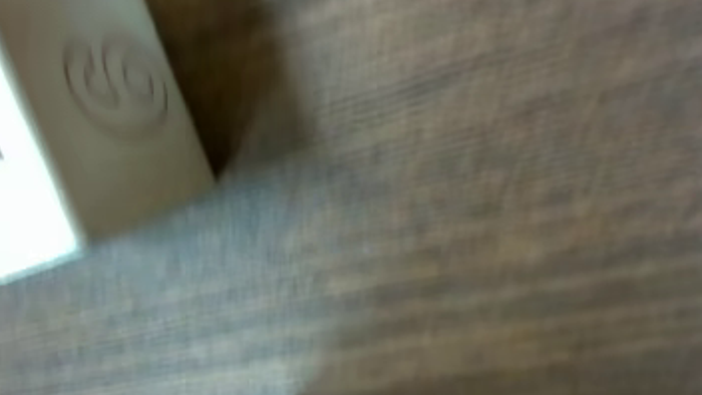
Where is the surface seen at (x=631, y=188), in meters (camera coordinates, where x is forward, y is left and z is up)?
(0.075, -0.031, 0.001)

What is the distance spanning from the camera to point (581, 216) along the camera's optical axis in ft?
0.254

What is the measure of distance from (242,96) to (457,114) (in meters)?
0.028

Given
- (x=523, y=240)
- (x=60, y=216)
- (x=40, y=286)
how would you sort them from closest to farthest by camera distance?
(x=60, y=216), (x=523, y=240), (x=40, y=286)

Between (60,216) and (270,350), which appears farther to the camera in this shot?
(270,350)

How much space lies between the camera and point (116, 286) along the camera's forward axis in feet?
0.318

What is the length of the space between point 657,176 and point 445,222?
0.079 ft

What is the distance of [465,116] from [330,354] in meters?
0.038

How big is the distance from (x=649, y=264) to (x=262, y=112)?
5.0cm

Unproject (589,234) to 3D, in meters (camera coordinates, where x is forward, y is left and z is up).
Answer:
(0.078, -0.028, -0.004)

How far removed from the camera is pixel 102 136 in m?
0.068

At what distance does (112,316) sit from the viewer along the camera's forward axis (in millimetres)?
99

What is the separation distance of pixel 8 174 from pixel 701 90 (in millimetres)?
71

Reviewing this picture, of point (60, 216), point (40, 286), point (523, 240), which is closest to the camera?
point (60, 216)

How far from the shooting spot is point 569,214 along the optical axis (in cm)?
7.8

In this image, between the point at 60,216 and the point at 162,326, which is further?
the point at 162,326

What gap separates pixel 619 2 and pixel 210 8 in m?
0.048

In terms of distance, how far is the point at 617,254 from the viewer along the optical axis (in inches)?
3.05

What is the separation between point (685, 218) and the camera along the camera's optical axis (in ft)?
0.245

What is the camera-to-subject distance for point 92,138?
0.218ft

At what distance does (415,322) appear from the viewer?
0.086 metres

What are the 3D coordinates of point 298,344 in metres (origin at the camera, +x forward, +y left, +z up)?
(0.091, 0.008, -0.021)
